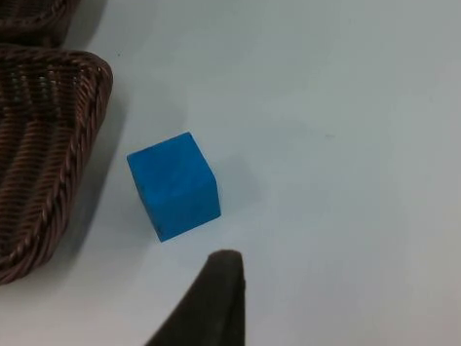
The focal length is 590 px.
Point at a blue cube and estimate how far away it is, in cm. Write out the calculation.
Pixel: (172, 174)
Edges: (158, 143), (194, 227)
Apparent size = sqrt((194 - 158)^2 + (227 - 143)^2) = 91 px
Actual size: about 6.8 cm
Distance = focal length * actual size / apparent size = 590 * 6.8 / 91 = 44.1 cm
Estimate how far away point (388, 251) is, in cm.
42.8
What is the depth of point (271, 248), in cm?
43.1
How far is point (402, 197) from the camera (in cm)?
45.7
